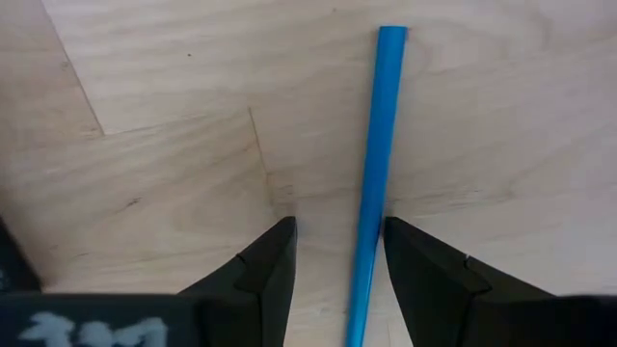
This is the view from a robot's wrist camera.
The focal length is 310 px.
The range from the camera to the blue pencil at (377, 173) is 9.7 centimeters.
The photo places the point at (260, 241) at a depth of 8.4 centimeters.
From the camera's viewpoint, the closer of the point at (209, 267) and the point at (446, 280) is the point at (446, 280).
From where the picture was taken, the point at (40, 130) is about 9.4 centimeters away.
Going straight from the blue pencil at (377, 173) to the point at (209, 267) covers 6.9 centimeters.
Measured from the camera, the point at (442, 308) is 6.8 centimeters away.
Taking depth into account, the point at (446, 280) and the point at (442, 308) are 0.7 centimeters apart.
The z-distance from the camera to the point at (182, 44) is 8.6 centimeters.
